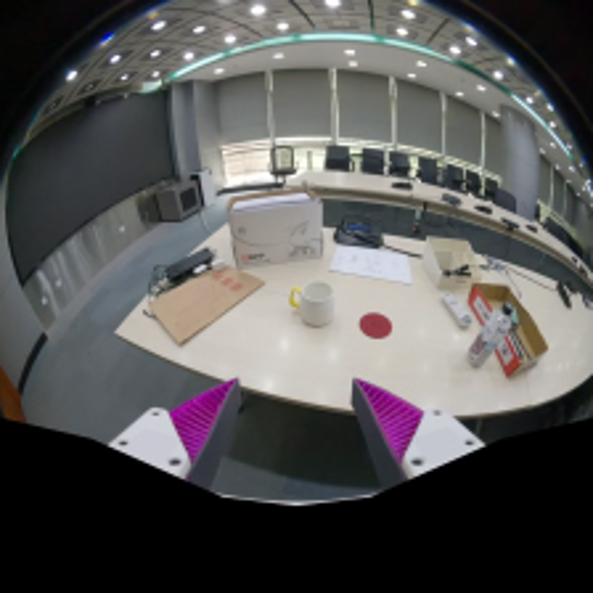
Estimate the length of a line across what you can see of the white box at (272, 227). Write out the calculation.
Physical size ≈ 31.6 cm
Edges: (230, 233), (322, 222)
Size in pixels = √((322 - 230)² + (233 - 222)²) = 93 px
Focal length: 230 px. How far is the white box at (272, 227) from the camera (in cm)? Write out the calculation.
Depth = focal length · physical size / size in pixels = 230 · 31.6 / 93 = 78.2 cm
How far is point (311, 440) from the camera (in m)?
0.995
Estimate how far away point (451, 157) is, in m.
3.911
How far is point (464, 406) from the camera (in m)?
0.372
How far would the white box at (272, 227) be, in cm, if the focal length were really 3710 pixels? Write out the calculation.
Depth = focal length · physical size / size in pixels = 3710 · 31.6 / 93 = 1260.6 cm
